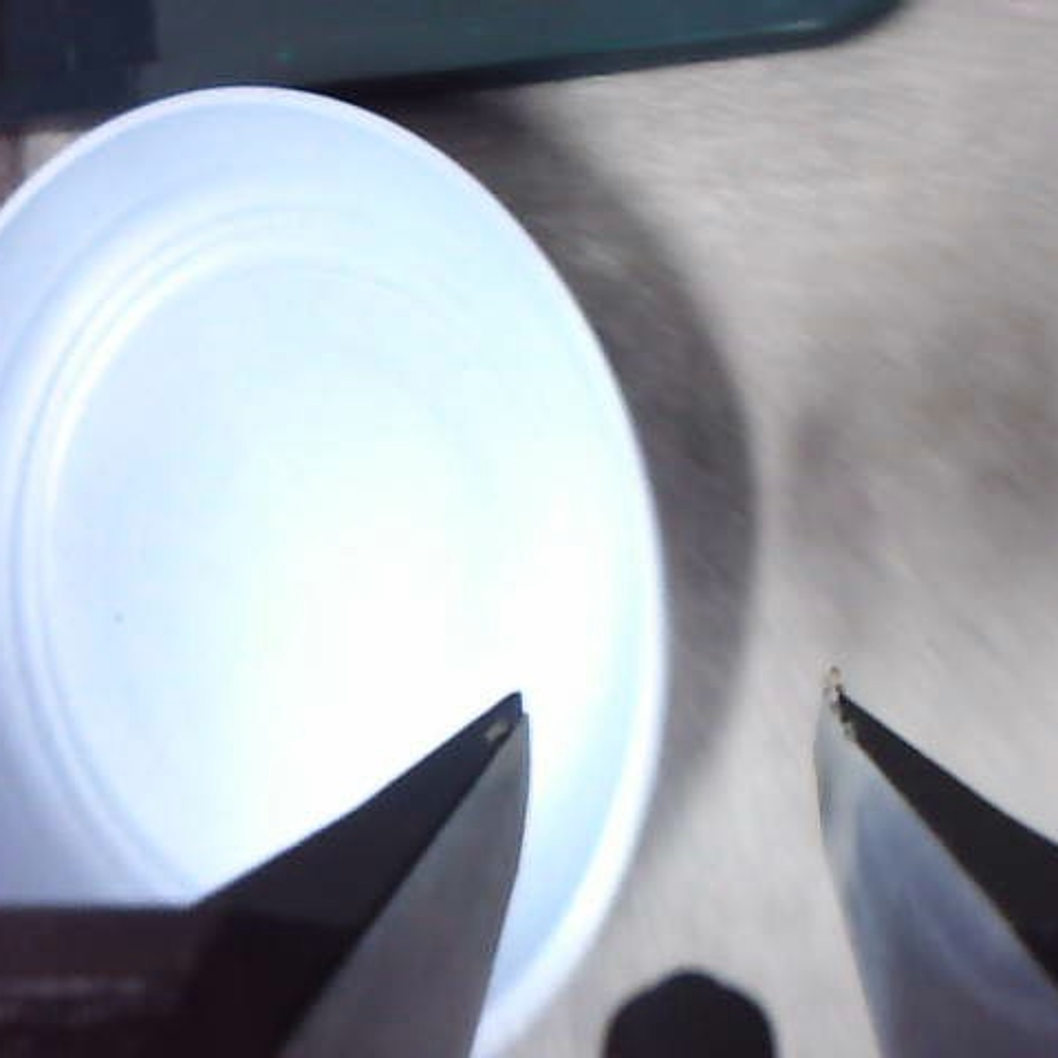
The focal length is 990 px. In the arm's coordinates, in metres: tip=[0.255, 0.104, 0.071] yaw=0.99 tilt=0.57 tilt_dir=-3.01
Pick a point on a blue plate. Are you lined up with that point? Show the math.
Blue plate: pixel (285, 486)
Where the gripper would land: (804, 707)
Gap right in the image ~ -0.115 m
Gap up in the image ~ 0.042 m
Image right, in the arm's axes = (cos(yaw), sin(yaw)) = (cos(0.99), sin(0.99)) = (0.549, 0.836)
Image up, in the arm's axes = (-sin(yaw), cos(yaw)) = (-0.836, 0.549)
Move = gap right * image right + gap up * image up = -0.115 * (0.549, 0.836) + 0.042 * (-0.836, 0.549) = (-0.098, -0.073) m
Goal = tip + move = (0.255, 0.104) + (-0.098, -0.073) = (0.157, 0.031) m
Distance to move = sqrt((-0.098)**2 + (-0.073)**2) = 0.122 m
Lined up (within 0.02 m)? 0.122 >= 0.02, so no
